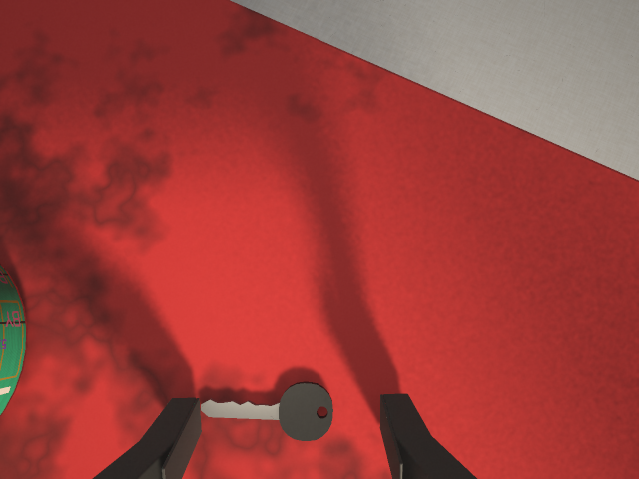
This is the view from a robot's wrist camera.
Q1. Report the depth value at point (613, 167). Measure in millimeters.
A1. 1056 mm

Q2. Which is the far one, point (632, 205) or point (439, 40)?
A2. point (439, 40)

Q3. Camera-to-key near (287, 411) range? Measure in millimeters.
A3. 150 mm

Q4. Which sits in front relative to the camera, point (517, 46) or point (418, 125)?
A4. point (418, 125)

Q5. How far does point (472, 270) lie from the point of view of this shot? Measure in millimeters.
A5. 161 mm

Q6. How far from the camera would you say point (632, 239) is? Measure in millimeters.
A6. 162 mm

